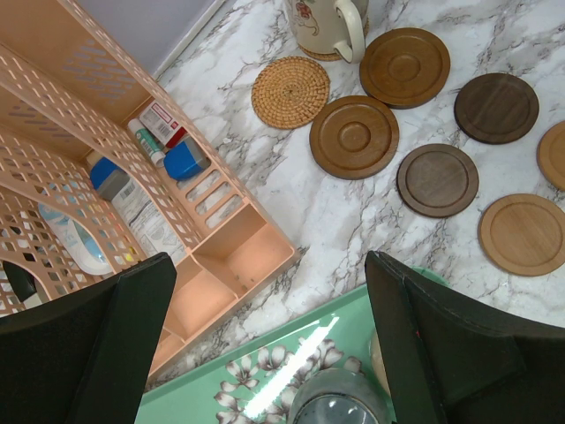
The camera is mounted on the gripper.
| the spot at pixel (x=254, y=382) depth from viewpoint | 39.9 cm |
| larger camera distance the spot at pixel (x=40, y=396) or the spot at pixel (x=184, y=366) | the spot at pixel (x=184, y=366) |
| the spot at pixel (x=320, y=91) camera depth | 45.5 cm |
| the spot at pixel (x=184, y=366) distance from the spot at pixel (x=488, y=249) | 37.8 cm |
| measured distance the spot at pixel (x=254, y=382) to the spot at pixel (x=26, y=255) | 30.8 cm |
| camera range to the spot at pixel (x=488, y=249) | 37.1 cm |
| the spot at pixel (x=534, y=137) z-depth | 39.1 cm |
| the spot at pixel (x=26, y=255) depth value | 40.5 cm |
